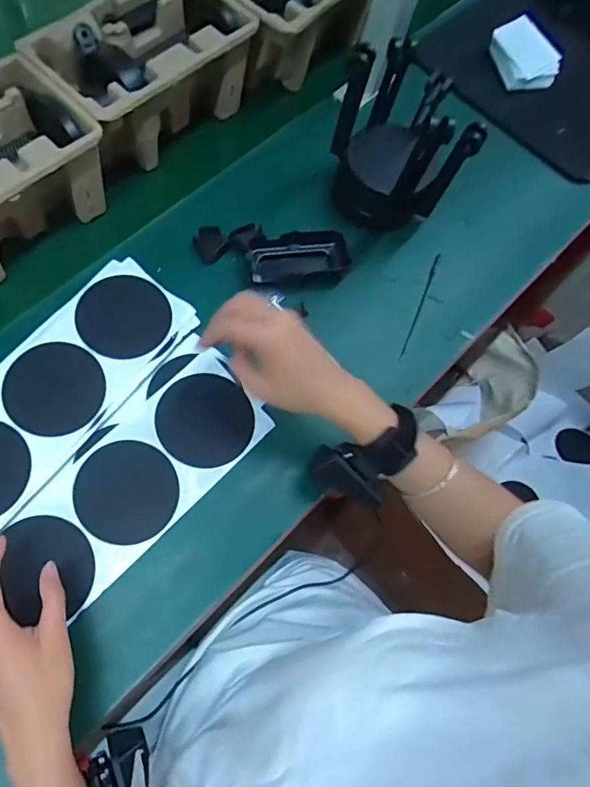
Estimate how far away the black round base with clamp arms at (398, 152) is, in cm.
53.1
